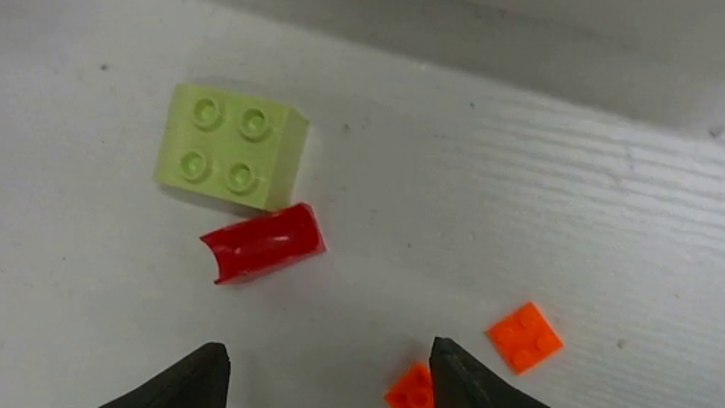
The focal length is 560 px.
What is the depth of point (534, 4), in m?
0.152
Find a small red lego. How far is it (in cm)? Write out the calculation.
Pixel: (255, 247)
Edge pixels: (217, 260), (318, 226)
Size in the image = √((318 - 217)² + (260 - 226)²) = 107 px
Real size ≈ 3.3 cm
Distance = focal length · real size / size in the image = 560 · 3.3 / 107 = 17.3 cm
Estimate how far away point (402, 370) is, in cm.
17.4
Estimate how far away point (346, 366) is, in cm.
17.9
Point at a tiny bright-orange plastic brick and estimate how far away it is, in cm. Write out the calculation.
Pixel: (523, 339)
Edge pixels: (501, 354), (548, 323)
Size in the image = √((548 - 501)² + (354 - 323)²) = 56 px
Real size ≈ 1.6 cm
Distance = focal length · real size / size in the image = 560 · 1.6 / 56 = 16.0 cm
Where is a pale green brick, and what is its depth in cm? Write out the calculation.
Pixel: (234, 145)
Edge pixels: (164, 130), (297, 162)
Size in the image = √((297 - 164)² + (162 - 130)²) = 137 px
Real size ≈ 4.2 cm
Distance = focal length · real size / size in the image = 560 · 4.2 / 137 = 17.2 cm
